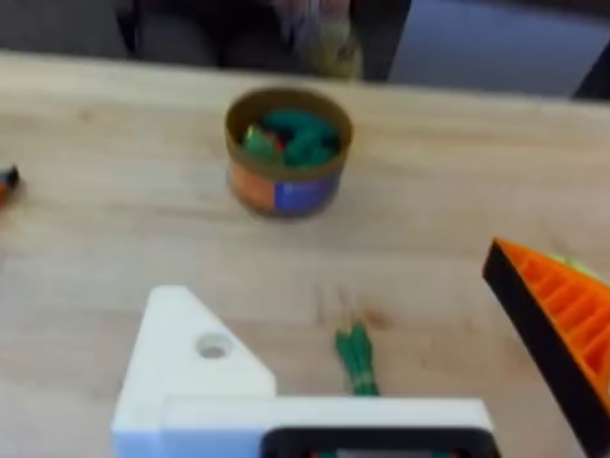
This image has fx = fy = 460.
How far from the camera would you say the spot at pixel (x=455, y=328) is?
About 48.1 centimeters.
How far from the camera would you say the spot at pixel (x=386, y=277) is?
About 50.6 centimeters.
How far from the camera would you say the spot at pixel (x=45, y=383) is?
About 39.5 centimeters.
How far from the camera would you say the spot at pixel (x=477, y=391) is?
About 44.5 centimeters.
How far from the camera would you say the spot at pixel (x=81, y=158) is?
About 55.6 centimeters.
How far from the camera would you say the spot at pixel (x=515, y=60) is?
About 157.0 centimeters.
